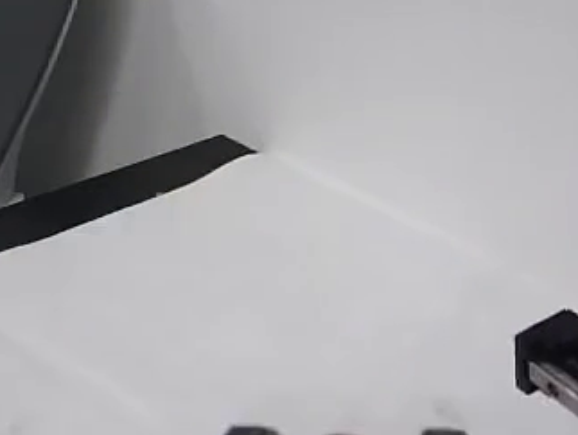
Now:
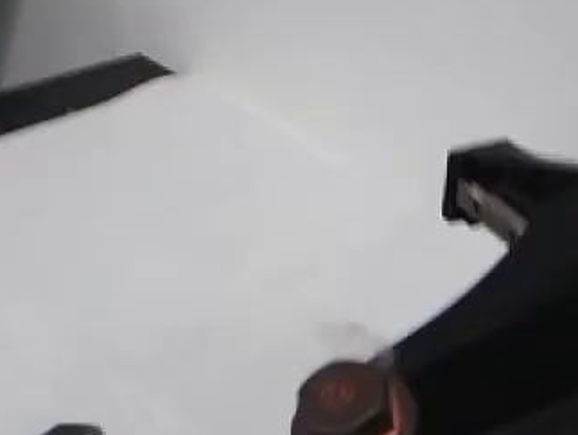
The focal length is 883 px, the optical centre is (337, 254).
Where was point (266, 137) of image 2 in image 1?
[343, 210]
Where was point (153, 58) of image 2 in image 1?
[237, 139]
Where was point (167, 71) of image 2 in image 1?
[252, 150]
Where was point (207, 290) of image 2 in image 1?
[288, 360]
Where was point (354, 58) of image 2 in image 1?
[426, 130]
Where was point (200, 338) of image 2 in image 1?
[282, 407]
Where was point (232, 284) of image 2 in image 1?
[312, 354]
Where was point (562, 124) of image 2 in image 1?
out of view
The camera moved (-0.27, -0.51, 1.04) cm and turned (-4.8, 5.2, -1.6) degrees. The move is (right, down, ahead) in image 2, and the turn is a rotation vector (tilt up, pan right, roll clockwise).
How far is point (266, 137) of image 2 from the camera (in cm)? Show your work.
In image 1: (343, 210)
Lens distortion: small
Without the rotation = (343, 210) rotated by (4.8, -5.2, 1.6) degrees = (265, 134)
Shift in y = 134 - 137 = -3 px, too small to triangulate
Estimated depth ≈ 84.7 cm
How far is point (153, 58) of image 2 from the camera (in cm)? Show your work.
In image 1: (237, 139)
Lens distortion: small
Without the rotation = (237, 139) rotated by (4.8, -5.2, 1.6) degrees = (157, 56)
Shift in x = 157 - 153 = 4 px, too small to triangulate
Estimated depth ≈ 92.8 cm
